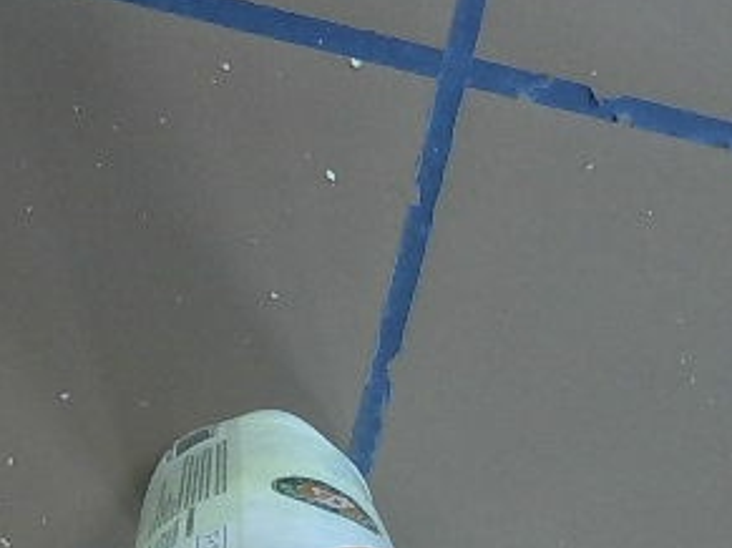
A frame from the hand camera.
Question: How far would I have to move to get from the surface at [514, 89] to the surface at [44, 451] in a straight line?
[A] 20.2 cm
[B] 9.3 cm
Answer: A

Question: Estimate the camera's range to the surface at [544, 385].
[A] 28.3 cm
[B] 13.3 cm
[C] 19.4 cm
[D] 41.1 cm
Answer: D

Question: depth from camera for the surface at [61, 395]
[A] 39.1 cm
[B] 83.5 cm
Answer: A

